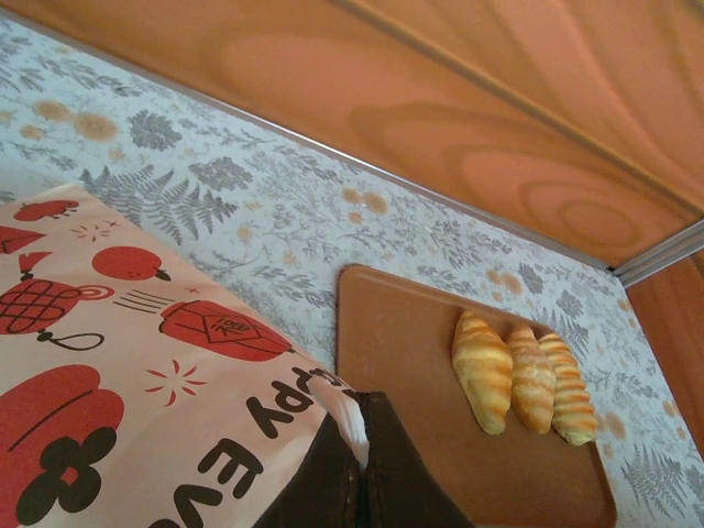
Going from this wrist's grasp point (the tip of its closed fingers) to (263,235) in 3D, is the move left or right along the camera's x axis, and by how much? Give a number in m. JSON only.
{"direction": "left", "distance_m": 0.103}

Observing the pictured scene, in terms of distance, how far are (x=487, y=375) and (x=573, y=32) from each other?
0.446 m

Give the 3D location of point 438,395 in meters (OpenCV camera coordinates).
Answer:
(0.097, 0.150, 0.484)

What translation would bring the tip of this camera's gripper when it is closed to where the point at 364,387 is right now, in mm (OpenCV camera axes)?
(11, 96, 348)

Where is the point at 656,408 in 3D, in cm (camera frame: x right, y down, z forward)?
(50.0, 24.0, 70.0)

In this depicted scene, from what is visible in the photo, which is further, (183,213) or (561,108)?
(561,108)

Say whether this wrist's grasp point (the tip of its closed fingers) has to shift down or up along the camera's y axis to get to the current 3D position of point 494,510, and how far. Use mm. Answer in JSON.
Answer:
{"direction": "down", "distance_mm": 224}

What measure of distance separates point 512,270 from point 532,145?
203 millimetres

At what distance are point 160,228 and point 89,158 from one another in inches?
4.01

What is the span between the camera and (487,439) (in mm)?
485

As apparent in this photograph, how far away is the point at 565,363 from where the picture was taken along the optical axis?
0.572m

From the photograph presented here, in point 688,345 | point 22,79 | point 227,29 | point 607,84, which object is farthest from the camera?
point 688,345

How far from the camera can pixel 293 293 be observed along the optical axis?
468 millimetres

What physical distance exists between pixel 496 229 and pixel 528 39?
1.015 feet

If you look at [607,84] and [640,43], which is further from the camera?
[607,84]

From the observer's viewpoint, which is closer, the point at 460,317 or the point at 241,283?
the point at 241,283

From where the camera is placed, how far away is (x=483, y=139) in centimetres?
67.4

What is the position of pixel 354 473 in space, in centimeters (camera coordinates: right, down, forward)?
(0.0, 3.1, 6.3)

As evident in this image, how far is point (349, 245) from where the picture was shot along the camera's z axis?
21.64 inches

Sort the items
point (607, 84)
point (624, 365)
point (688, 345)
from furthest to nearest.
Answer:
point (688, 345) → point (624, 365) → point (607, 84)

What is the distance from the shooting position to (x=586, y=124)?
0.655m

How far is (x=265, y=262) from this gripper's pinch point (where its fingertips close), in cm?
38.9

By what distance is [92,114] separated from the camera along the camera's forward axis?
46.1 cm

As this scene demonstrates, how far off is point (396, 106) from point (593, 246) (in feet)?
1.818

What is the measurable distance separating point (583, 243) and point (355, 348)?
64.8cm

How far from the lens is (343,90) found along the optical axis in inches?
23.66

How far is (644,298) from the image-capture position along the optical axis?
0.897 m
